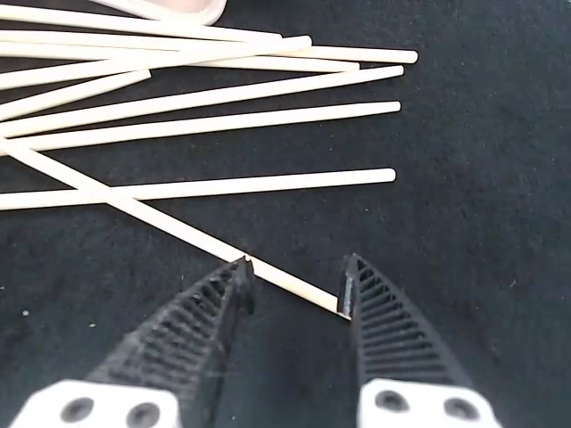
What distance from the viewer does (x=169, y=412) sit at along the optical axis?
0.238 ft

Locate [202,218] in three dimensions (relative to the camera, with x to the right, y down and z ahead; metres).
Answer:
(-0.031, 0.004, 0.163)

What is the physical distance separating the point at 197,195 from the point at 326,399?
9.3 centimetres

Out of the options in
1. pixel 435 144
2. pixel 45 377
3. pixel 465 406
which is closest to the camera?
pixel 465 406

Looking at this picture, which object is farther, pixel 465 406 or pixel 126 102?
pixel 126 102

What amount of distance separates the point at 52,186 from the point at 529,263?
0.20m

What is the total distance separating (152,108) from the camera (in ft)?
0.56

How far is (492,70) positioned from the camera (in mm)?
206

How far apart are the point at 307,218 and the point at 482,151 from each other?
9.3cm

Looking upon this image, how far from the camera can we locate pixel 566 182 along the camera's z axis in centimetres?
19.6

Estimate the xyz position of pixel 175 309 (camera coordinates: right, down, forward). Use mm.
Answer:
(-26, 26, 102)

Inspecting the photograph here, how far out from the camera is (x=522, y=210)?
188 millimetres

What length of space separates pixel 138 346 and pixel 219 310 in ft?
0.07

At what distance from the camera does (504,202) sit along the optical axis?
0.19m

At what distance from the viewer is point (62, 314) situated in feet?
0.47

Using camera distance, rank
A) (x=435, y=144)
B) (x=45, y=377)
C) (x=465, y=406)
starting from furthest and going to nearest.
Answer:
(x=435, y=144)
(x=45, y=377)
(x=465, y=406)

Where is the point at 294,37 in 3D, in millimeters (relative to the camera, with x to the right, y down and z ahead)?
(7, -79, 187)

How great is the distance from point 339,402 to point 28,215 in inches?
5.37

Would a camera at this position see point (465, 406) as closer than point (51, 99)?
Yes

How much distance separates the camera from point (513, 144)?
19.7 cm

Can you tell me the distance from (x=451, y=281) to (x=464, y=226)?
0.086ft

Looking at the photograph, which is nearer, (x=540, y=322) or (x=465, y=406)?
(x=465, y=406)

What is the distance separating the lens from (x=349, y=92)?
0.622 ft
